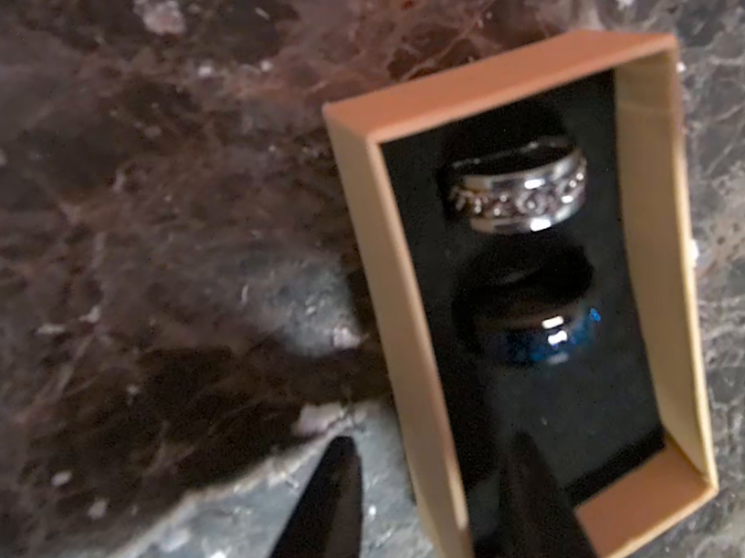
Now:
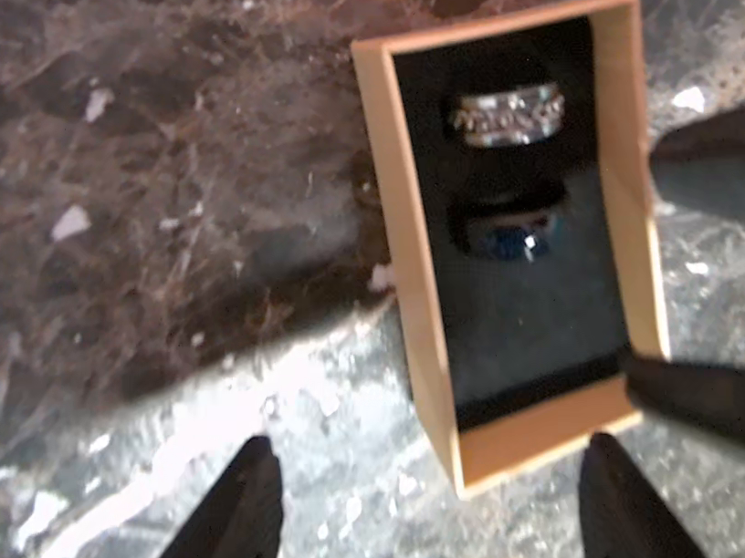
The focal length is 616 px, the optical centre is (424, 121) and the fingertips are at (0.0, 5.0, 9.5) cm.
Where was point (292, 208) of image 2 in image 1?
[215, 326]
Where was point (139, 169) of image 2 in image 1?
[22, 255]
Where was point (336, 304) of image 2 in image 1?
[249, 448]
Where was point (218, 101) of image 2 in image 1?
[144, 184]
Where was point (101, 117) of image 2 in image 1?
out of view
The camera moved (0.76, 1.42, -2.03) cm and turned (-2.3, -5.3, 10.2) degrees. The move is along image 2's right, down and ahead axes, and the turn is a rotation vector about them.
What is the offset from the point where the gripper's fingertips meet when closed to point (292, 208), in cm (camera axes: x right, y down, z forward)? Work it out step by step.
Match in image 1: (215, 326)
Lens distortion: small
Without the rotation = (215, 326) rotated by (2.3, 5.3, -10.2) degrees = (314, 322)
Disparity in y = 322 - 208 = 114 px
Pixels from centre = 322 - 121 = 201 px
Depth = (focal length · move down - pixels from centre · move ahead) / disparity = (616 · 1.42 - 201 · (-2.03)) / 114 = (874.72 - (-408.03)) / 114 = 1282.75 / 114 = 11.3 cm
Right of the camera = (x - centre x) · depth / focal length = (292 - 424) · 11.3 / 616 = -2.4 cm
Down from the camera = (y - centre y) · depth / focal length = (208 - 121) · 11.3 / 616 = 1.6 cm
From the fingertips = (right, down, depth) - fingertips = (-2.4, 1.6, 11.3) - (0.0, 5.0, 9.5) = (-2.4, -3.4, 1.8) cm
Would closing now pinch that exact spot? no
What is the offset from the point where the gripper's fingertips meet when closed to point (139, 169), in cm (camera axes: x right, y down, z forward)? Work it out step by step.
Match in image 1: (22, 255)
Lens distortion: small
Without the rotation = (22, 255) rotated by (2.3, 5.3, -10.2) degrees = (127, 283)
Disparity in y = 283 - 169 = 114 px
Pixels from centre = 283 - 121 = 162 px
Depth = (focal length · move down - pixels from centre · move ahead) / disparity = (616 · 1.42 - 162 · (-2.03)) / 114 = (874.72 - (-328.86)) / 114 = 1203.58 / 114 = 10.6 cm
Right of the camera = (x - centre x) · depth / focal length = (139 - 424) · 10.6 / 616 = -4.9 cm
Down from the camera = (y - centre y) · depth / focal length = (169 - 121) · 10.6 / 616 = 0.8 cm
From the fingertips = (right, down, depth) - fingertips = (-4.9, 0.8, 10.6) - (0.0, 5.0, 9.5) = (-4.9, -4.2, 1.1) cm
Would closing now pinch that exact spot? no
